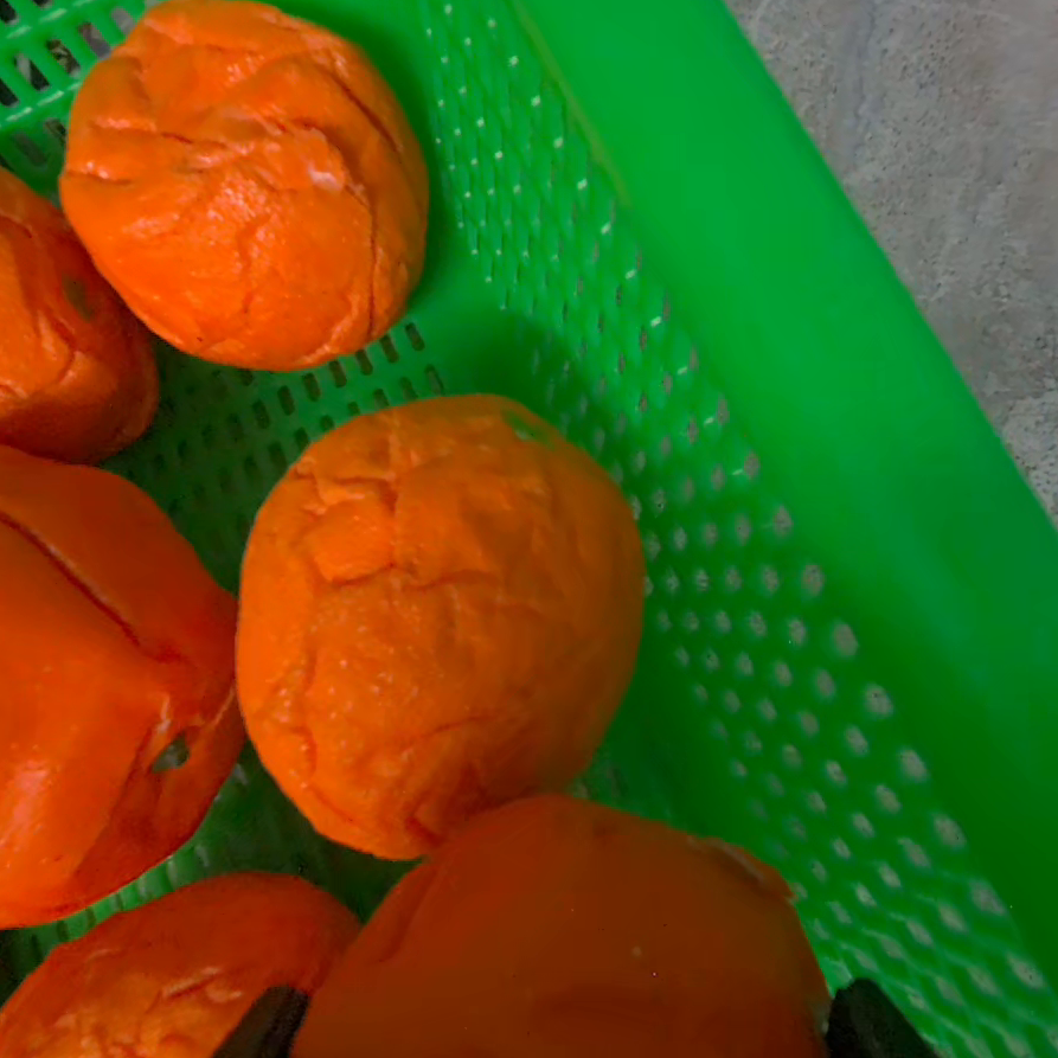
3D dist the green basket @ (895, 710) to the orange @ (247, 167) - 12.8 centimetres
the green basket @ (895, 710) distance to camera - 8.9 centimetres
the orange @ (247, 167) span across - 6.3 centimetres
